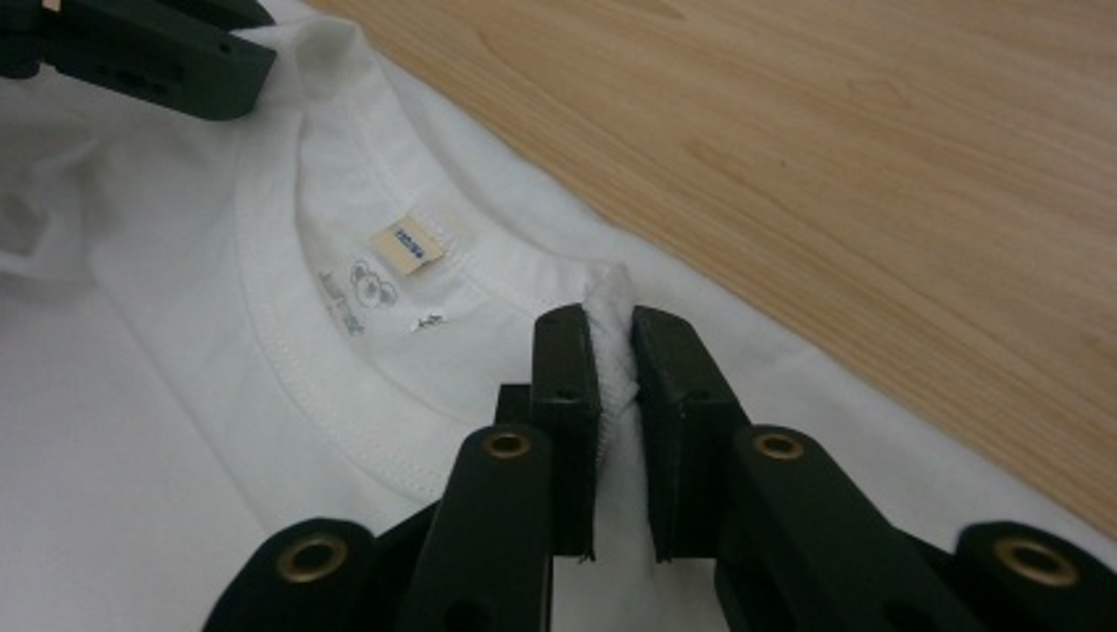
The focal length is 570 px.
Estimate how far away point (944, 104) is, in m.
0.184
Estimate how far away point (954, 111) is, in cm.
18.2
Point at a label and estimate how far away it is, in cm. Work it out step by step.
Position in the image: (404, 243)
Endpoints: (390, 263), (424, 230)
Span in pixels = sqrt((424 - 390)**2 + (263 - 230)**2) = 47 px
Physical span ~ 1.2 cm
Distance from the camera = focal length * physical span / span in pixels = 570 * 1.2 / 47 = 14.6 cm
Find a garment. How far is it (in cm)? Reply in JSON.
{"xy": [272, 404], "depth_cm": 12.0}
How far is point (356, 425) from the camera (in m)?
0.112
